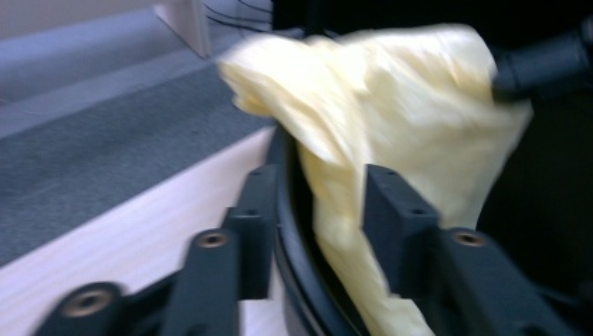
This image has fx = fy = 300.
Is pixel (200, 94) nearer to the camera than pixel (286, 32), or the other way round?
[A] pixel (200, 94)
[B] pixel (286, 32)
[A] pixel (200, 94)
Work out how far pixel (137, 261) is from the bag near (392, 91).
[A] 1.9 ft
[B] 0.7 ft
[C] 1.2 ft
[C] 1.2 ft
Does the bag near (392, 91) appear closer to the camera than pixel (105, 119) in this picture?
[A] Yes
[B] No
[A] Yes
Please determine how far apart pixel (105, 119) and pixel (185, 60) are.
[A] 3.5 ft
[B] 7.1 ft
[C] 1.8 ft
[C] 1.8 ft
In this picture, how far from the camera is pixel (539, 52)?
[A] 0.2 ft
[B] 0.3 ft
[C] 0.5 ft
[C] 0.5 ft
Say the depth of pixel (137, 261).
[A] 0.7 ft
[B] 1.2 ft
[B] 1.2 ft
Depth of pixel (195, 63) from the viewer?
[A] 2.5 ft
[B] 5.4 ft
[B] 5.4 ft
